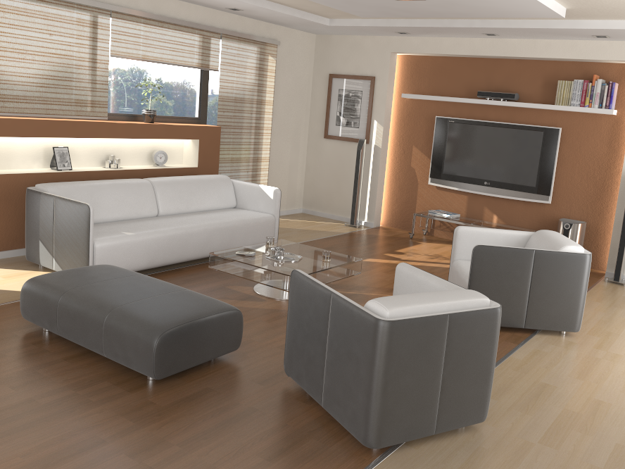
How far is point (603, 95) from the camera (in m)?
6.827
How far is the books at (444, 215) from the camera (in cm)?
783.1
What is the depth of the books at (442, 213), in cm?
782.7
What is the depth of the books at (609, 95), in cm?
680.5
